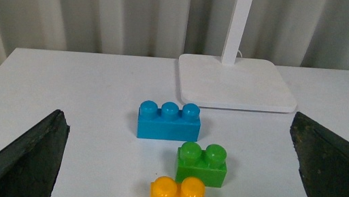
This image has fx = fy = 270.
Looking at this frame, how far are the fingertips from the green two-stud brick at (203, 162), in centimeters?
27.2
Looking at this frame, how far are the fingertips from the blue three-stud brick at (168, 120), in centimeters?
31.0
